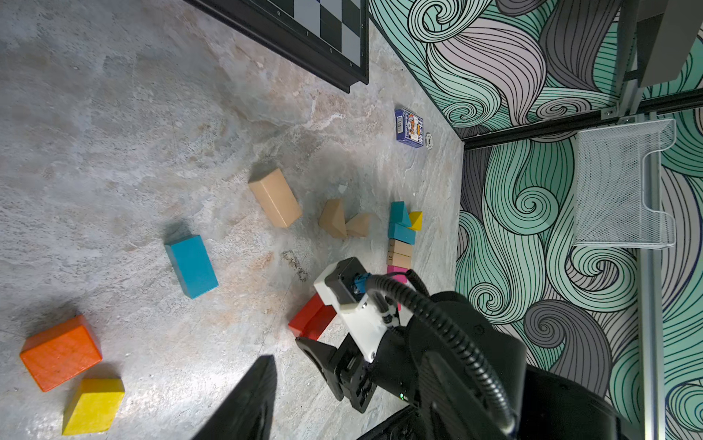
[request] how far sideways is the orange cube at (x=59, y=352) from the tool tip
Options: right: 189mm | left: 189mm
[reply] left: 189mm
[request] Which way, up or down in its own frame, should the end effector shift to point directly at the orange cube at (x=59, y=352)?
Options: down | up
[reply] down
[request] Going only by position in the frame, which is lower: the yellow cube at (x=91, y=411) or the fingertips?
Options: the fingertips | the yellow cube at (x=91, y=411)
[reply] the yellow cube at (x=91, y=411)
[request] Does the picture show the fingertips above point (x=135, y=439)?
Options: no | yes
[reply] yes
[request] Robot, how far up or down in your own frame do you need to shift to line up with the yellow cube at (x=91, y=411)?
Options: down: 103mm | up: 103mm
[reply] down: 103mm
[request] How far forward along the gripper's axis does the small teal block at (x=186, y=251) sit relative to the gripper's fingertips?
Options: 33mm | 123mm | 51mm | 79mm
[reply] 123mm
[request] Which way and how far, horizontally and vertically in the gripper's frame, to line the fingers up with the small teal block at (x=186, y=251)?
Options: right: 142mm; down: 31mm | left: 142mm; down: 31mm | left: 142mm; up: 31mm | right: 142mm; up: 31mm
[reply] left: 142mm; down: 31mm
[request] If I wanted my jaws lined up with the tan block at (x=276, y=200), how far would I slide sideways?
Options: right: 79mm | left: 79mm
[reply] left: 79mm
